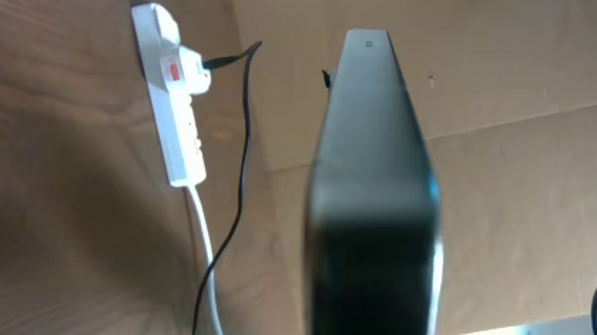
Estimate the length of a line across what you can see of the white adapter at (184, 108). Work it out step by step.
Actual span ≈ 20.3 cm
Edge pixels: (161, 6), (201, 180)
Span in pixels = √((201 − 161)² + (180 − 6)²) = 179 px
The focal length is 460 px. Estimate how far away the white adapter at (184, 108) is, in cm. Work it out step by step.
Distance = focal length × actual span ÷ span in pixels = 460 × 20.3 ÷ 179 = 52.2 cm
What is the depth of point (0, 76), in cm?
31.1
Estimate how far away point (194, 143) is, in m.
0.556
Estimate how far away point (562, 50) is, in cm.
90.8
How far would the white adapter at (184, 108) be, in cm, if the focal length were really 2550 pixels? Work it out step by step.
Distance = focal length × actual span ÷ span in pixels = 2550 × 20.3 ÷ 179 = 289.2 cm
